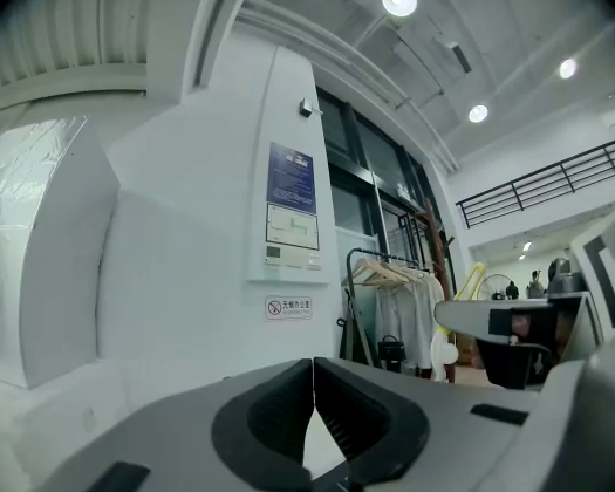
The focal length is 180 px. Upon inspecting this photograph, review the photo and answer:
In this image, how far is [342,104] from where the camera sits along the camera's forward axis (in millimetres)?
2792

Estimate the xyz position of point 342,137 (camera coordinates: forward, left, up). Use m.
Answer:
(2.445, -0.514, 1.625)

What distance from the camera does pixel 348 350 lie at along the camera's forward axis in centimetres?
74.5

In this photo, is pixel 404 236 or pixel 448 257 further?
pixel 448 257

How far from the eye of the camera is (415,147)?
3.52 m

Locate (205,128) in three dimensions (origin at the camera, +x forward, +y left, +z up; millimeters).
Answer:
(876, 590, 707)

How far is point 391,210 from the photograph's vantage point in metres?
2.29

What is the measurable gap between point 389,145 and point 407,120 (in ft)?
2.21

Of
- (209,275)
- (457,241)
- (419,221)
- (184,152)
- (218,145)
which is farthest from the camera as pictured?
(457,241)

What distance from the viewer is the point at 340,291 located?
95.6cm

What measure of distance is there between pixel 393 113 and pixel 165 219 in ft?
13.57

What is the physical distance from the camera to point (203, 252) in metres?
0.69

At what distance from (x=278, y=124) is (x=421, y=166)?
14.013 feet

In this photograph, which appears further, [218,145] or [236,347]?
[218,145]

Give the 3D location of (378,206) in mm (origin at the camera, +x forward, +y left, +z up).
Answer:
(1940, -811, 460)

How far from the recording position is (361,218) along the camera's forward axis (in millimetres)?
1973

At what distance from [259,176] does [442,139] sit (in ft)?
15.89

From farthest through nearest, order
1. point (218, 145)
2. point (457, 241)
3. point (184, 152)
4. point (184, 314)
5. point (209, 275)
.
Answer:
point (457, 241)
point (218, 145)
point (184, 152)
point (209, 275)
point (184, 314)

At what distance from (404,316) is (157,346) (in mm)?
1496

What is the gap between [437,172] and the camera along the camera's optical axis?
3.75 metres

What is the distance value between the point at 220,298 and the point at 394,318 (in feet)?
4.04

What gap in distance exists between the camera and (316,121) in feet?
4.65
